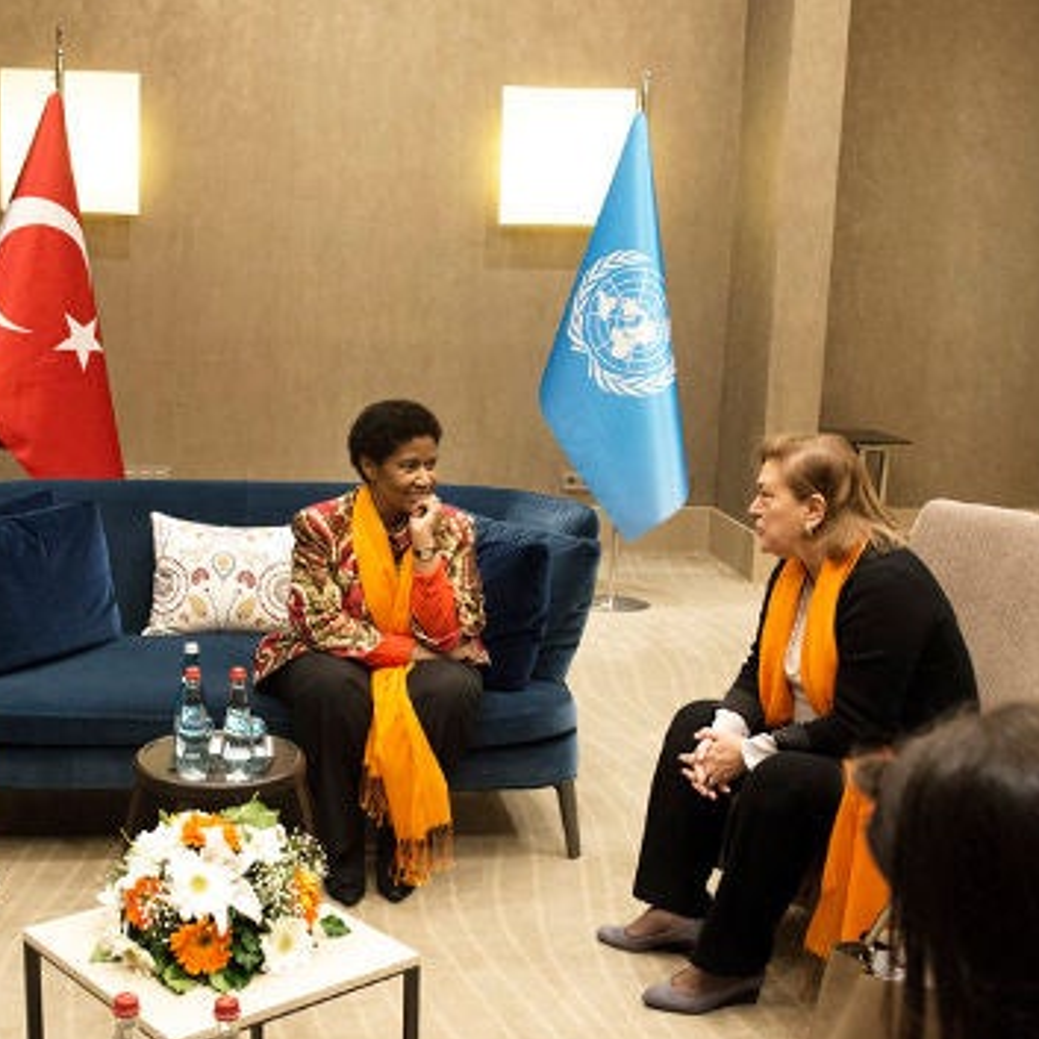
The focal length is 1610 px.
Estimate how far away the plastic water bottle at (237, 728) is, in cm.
362.9
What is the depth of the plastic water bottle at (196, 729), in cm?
365.8
